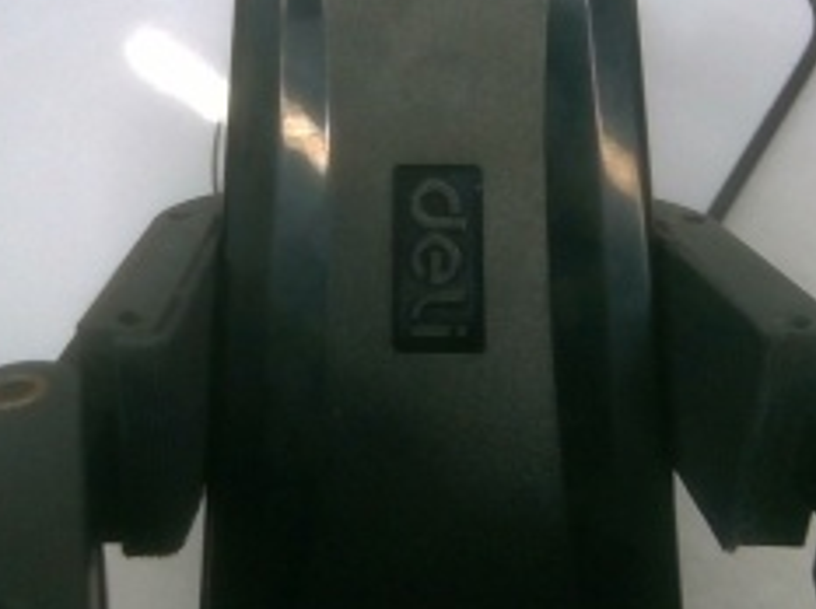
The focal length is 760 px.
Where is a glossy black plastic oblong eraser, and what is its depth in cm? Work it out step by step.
Position in the image: (443, 477)
Edge pixels: (225, 203), (646, 203)
Span in pixels = 646 - 225 = 421 px
Actual span: about 4.3 cm
Distance from the camera = focal length * actual span / span in pixels = 760 * 4.3 / 421 = 7.8 cm
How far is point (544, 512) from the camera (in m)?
0.070
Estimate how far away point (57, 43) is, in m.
0.179
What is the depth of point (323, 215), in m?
0.077
